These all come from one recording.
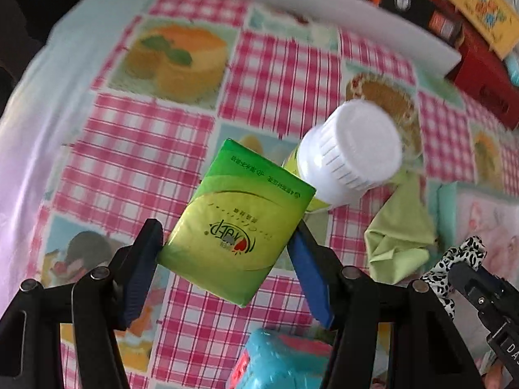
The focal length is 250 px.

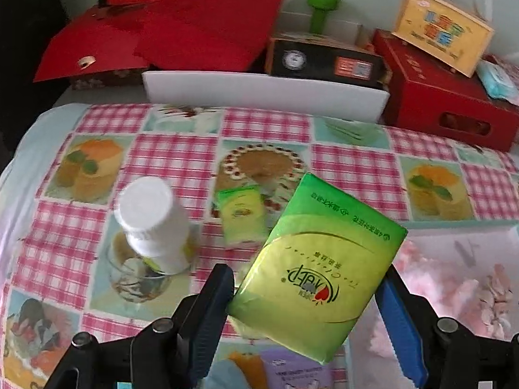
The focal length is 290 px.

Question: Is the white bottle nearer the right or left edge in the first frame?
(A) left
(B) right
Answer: (B)

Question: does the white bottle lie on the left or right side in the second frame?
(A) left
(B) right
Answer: (A)

